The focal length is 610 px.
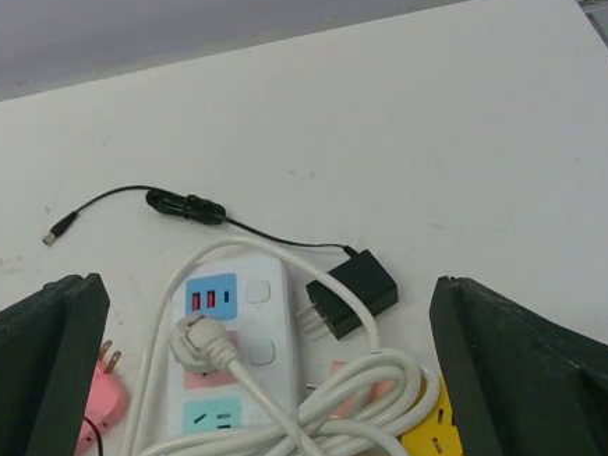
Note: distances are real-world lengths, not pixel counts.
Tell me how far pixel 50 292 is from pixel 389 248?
1.075ft

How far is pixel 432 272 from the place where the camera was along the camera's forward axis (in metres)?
0.416

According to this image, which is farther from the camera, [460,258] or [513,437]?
[460,258]

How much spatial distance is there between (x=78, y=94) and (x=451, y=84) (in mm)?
354

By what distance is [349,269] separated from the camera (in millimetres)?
396

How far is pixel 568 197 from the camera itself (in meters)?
0.435

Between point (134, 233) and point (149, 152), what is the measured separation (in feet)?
0.279

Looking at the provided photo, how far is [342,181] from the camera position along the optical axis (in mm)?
472

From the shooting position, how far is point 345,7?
607 mm

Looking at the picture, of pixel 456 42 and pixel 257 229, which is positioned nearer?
pixel 257 229

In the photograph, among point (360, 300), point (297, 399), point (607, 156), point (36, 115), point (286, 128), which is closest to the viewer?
point (297, 399)

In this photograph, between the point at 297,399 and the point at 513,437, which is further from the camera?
the point at 297,399

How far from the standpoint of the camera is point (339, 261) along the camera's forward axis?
43.2 centimetres

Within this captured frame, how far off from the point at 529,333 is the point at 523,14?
0.522 metres

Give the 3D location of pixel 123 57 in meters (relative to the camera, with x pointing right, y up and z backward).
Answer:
(-0.192, 0.180, -0.628)

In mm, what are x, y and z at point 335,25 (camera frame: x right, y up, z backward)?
(31, 201, -598)

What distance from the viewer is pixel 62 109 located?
0.574 m

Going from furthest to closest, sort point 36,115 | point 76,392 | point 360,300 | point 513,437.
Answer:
point 36,115, point 360,300, point 76,392, point 513,437

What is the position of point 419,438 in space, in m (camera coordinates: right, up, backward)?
(0.055, -0.101, -0.295)

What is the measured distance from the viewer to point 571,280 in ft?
1.304

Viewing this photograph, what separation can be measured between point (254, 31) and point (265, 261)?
310mm

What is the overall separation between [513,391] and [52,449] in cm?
8.6

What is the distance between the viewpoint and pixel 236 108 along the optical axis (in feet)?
1.763
